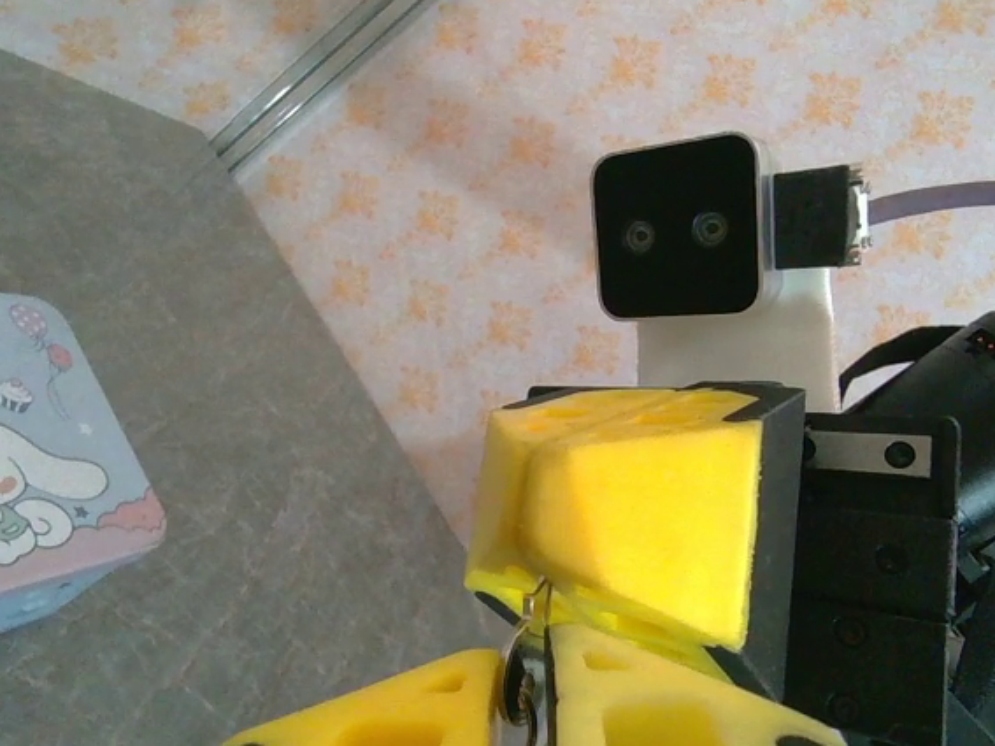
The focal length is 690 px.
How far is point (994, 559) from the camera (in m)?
0.22
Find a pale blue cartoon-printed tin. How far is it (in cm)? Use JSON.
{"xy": [60, 506], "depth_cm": 26.6}
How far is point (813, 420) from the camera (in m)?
0.16
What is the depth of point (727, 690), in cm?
7.3
